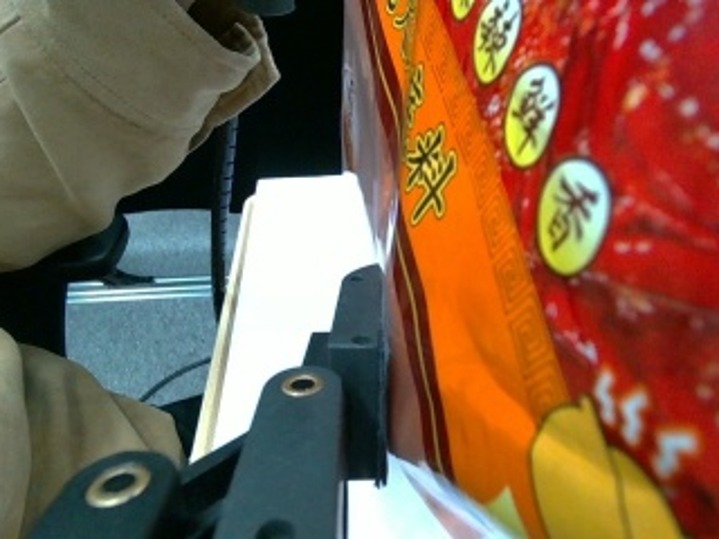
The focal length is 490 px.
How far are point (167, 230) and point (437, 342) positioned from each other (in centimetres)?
167.6

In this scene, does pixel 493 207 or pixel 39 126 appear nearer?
pixel 493 207

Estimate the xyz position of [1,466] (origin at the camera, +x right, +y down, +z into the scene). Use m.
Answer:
(-0.170, 0.094, 0.244)

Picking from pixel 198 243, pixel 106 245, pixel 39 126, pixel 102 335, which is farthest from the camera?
pixel 198 243

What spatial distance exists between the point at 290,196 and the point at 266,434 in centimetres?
42.4

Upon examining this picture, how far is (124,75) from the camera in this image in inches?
9.84

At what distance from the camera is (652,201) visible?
0.141 feet

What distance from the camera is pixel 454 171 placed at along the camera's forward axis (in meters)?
0.07

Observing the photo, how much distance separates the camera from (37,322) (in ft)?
1.32

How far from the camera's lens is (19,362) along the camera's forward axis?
11.61 inches

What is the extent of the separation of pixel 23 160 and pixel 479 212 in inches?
12.18

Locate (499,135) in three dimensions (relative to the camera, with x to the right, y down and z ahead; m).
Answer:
(0.019, -0.018, 0.064)

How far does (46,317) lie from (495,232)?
43.7 cm

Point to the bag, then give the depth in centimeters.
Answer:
[648,279], 4.3 centimeters

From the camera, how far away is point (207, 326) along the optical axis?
4.193 ft

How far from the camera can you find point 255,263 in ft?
1.31

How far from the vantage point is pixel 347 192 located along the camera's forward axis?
483 millimetres

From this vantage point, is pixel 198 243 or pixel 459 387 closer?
pixel 459 387
